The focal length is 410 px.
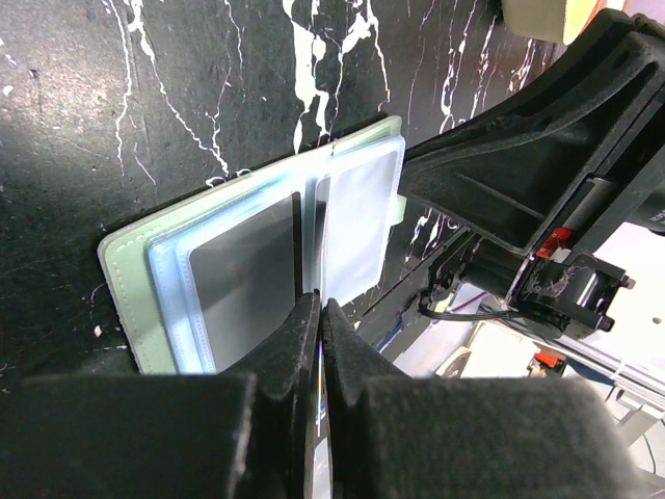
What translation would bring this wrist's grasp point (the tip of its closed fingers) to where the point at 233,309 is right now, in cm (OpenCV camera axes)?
(-3.5, 0.4, 1.3)

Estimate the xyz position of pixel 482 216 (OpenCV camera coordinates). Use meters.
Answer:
(0.081, -0.018, 0.208)

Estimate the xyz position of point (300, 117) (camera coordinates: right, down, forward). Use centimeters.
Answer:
(-0.9, -5.2, 15.8)

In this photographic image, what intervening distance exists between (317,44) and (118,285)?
0.11 metres

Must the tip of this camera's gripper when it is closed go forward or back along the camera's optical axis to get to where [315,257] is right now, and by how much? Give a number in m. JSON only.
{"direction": "forward", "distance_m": 0.043}

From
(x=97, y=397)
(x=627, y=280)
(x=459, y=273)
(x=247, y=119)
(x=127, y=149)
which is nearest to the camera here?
(x=97, y=397)

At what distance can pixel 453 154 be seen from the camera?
19.7cm

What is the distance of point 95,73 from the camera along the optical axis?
0.311 ft

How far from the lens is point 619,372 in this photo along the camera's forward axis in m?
0.67

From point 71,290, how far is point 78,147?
4.1 centimetres

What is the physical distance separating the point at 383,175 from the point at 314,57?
2.78 inches

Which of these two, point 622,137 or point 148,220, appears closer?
point 148,220

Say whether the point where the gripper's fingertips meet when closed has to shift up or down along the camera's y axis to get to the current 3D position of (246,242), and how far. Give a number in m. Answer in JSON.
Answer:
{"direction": "up", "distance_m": 0.023}

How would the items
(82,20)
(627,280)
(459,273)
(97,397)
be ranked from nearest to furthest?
(97,397)
(82,20)
(627,280)
(459,273)

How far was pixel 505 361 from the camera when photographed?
0.80m

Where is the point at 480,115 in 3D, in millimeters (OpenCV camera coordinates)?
(77, -67, 200)

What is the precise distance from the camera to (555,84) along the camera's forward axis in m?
0.18

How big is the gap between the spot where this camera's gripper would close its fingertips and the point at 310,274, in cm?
5.0

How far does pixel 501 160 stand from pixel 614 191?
4.8 centimetres

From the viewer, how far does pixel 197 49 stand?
0.369 ft

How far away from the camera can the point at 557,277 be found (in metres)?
0.40

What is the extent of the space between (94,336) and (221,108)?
81 mm

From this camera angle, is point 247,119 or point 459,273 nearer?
point 247,119

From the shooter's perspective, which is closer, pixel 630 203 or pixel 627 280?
pixel 630 203

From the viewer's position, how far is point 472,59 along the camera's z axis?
0.26 metres

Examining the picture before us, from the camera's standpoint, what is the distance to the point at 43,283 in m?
0.11

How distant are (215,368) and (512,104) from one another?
0.18 m
